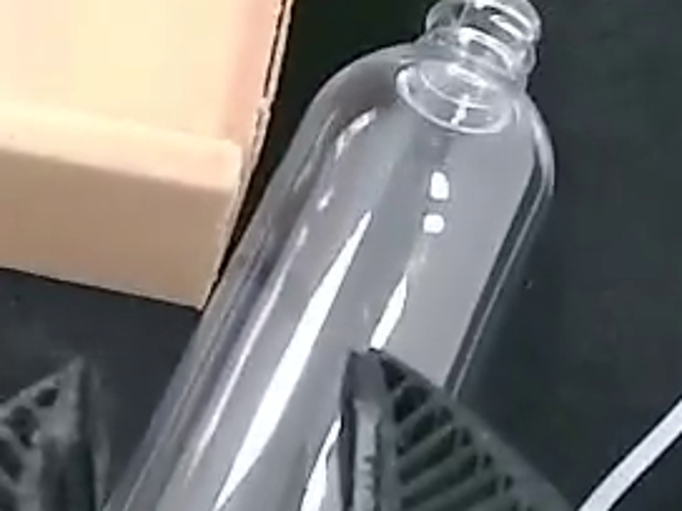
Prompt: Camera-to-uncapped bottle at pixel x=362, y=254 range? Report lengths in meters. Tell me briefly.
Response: Depth: 0.165 metres.

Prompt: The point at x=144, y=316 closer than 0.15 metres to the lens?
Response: no

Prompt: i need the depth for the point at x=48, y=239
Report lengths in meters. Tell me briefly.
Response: 0.171 metres from the camera.

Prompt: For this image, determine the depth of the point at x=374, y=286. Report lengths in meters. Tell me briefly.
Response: About 0.163 metres from the camera.

